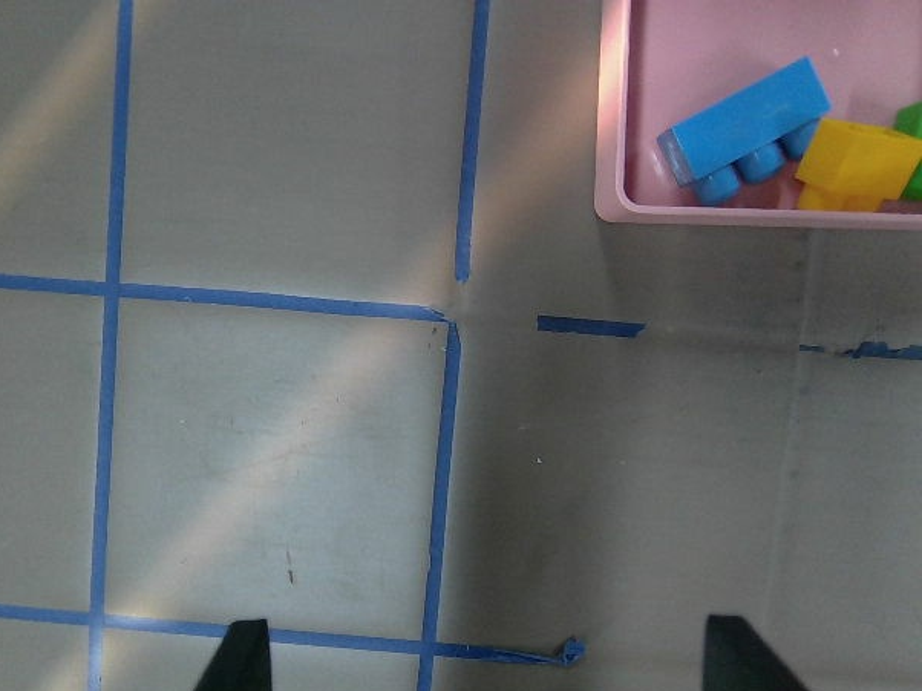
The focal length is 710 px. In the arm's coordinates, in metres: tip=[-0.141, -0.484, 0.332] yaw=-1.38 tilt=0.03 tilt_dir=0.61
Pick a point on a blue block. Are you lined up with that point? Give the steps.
Blue block: pixel (735, 134)
Spot straight below the gripper: (460, 415)
Error right in the picture ~ 0.175 m
Error up in the picture ~ 0.184 m
Picture right, in the arm's axes = (cos(yaw), sin(yaw)) = (cos(-1.38), sin(-1.38)) = (0.190, -0.982)
Picture up, in the arm's axes = (-sin(yaw), cos(yaw)) = (0.982, 0.190)
Move = error right * picture right + error up * picture up = 0.175 * (0.190, -0.982) + 0.184 * (0.982, 0.190) = (0.214, -0.137) m
Goal = tip + move = (-0.141, -0.484) + (0.214, -0.137) = (0.073, -0.621) m
Distance to move = sqrt(0.214**2 + (-0.137)**2) = 0.254 m
Lined up (within 0.02 m)? 0.254 >= 0.02, so no
